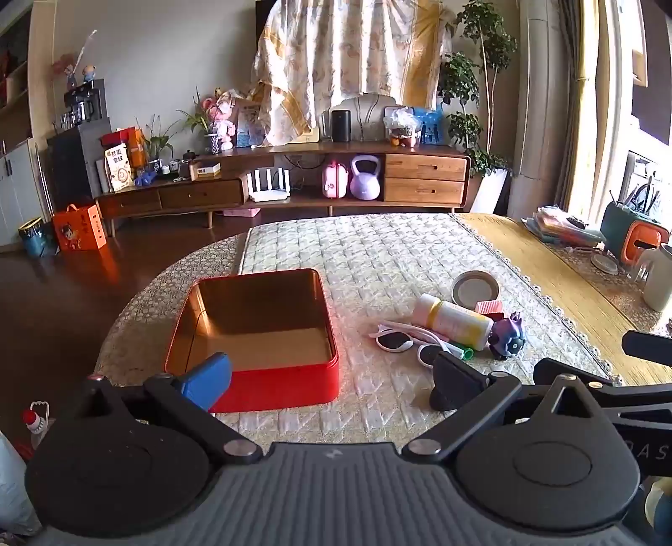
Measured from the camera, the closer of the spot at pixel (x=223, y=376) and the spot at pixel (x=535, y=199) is the spot at pixel (x=223, y=376).
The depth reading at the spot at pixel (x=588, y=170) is 130 centimetres.
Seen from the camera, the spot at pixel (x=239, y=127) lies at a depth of 184 centimetres.
